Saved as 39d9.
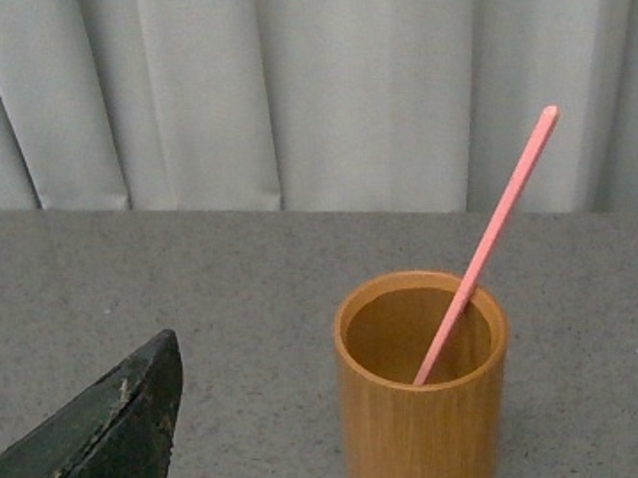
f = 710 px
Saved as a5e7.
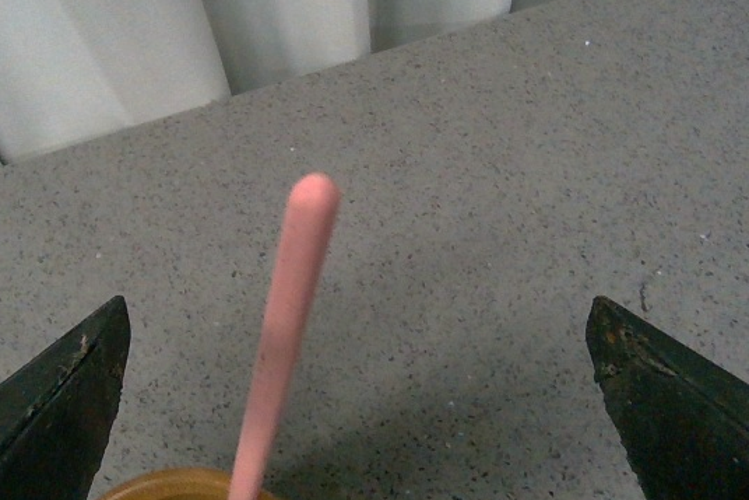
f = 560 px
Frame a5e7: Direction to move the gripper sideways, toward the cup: left.
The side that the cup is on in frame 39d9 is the right.
